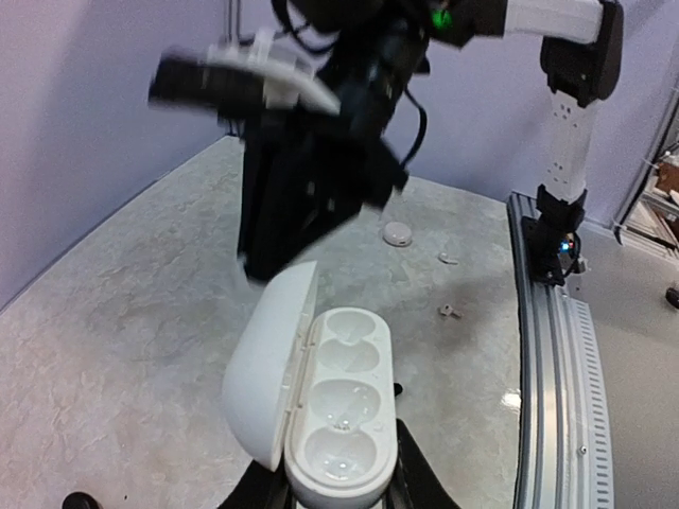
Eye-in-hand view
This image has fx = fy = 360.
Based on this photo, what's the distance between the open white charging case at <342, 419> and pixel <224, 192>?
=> 641 mm.
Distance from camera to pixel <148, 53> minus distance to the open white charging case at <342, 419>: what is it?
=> 473 mm.
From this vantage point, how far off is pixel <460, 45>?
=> 231 mm.
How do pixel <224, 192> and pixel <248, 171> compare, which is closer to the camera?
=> Pixel <248, 171>.
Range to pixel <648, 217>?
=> 828 mm.
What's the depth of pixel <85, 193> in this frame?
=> 521 mm.
